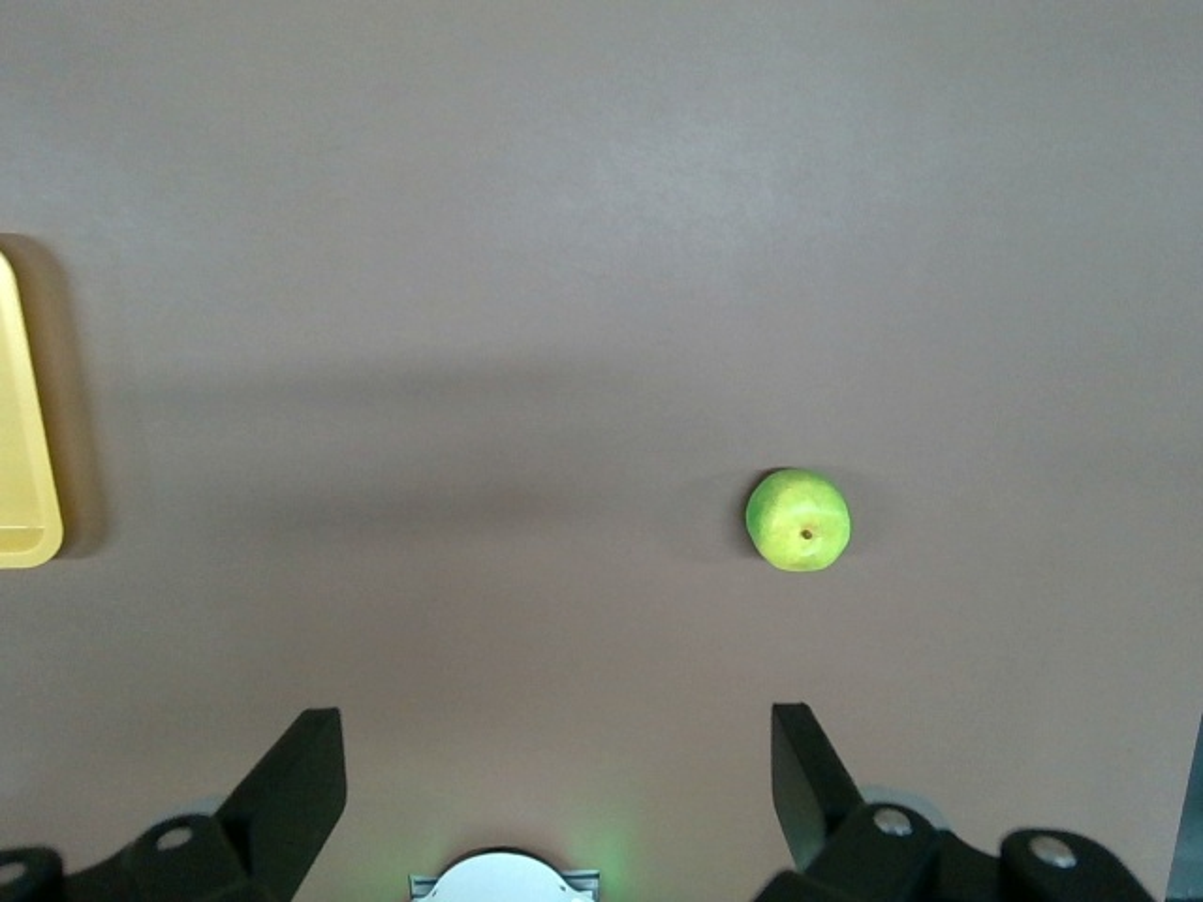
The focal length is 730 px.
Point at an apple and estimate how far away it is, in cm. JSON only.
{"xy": [799, 525], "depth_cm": 56.7}
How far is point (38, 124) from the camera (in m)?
0.533
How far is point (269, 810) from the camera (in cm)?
11.6
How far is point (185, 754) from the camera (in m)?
0.675
